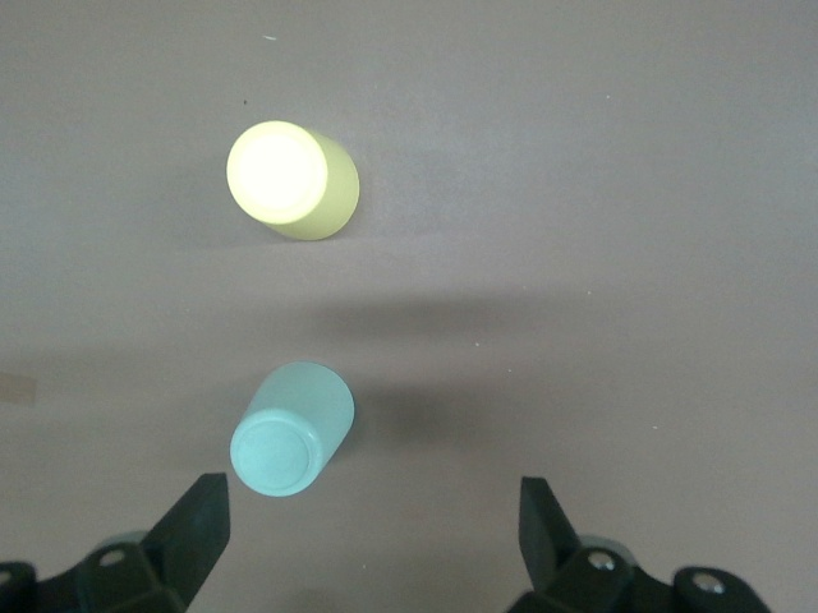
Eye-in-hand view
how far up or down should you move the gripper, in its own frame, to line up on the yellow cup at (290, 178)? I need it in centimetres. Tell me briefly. Target offset 11.8 centimeters up.
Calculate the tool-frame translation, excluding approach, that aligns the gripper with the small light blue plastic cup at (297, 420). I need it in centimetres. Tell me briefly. You'd move 5.6 centimeters left and 2.2 centimeters down.
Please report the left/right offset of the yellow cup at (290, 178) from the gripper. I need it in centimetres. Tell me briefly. It comes to 5.5 centimeters left.
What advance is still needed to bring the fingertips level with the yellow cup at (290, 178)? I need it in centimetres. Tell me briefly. The yellow cup at (290, 178): 12.2 centimeters.
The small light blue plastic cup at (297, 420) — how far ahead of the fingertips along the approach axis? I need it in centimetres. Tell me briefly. That'd be 12.8 centimeters.
